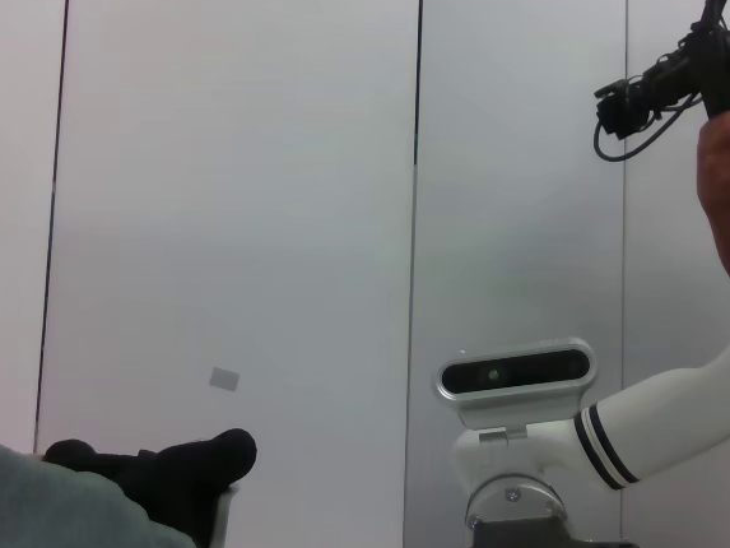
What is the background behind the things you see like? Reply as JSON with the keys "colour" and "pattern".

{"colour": "pale grey-white", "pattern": "plain panels with dark vertical seams"}

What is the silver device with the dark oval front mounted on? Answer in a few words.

A white robot-like arm

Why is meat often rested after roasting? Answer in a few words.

To help it keep its juices

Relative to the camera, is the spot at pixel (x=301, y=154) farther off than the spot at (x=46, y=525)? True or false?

True

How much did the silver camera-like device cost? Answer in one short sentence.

I can't tell its price from the photo.

